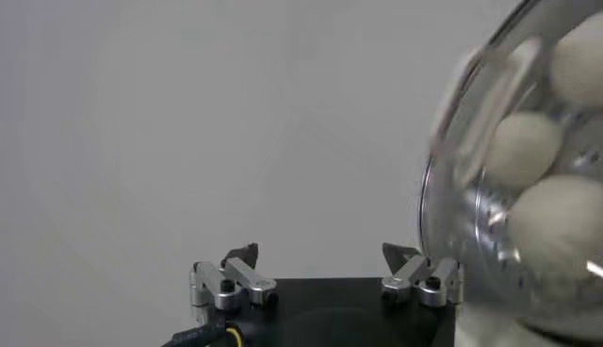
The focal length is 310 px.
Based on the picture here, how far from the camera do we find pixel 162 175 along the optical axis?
606mm

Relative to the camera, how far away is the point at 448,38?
554 mm

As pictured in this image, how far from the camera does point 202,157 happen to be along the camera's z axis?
59.8cm

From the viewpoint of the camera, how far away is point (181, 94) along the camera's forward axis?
58.7 cm

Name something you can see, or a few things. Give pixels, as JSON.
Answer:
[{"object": "covered steamer", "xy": [470, 217]}]

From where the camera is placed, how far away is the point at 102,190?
0.614 meters

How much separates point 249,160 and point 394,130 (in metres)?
0.280

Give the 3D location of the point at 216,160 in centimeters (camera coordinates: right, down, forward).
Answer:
(-17.0, -3.0, 59.7)

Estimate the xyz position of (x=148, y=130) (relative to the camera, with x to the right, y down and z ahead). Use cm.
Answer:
(-30.3, -8.9, 59.7)

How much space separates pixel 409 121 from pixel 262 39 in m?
0.311

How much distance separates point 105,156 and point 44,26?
0.267 metres

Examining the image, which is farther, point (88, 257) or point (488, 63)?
point (88, 257)

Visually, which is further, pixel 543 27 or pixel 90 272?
pixel 90 272

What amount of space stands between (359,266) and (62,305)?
621mm

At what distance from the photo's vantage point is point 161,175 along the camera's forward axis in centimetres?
60.6

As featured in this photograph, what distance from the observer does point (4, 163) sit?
61.6cm

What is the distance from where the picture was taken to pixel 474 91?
0.348 meters

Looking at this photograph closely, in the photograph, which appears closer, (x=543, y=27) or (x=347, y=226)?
(x=543, y=27)
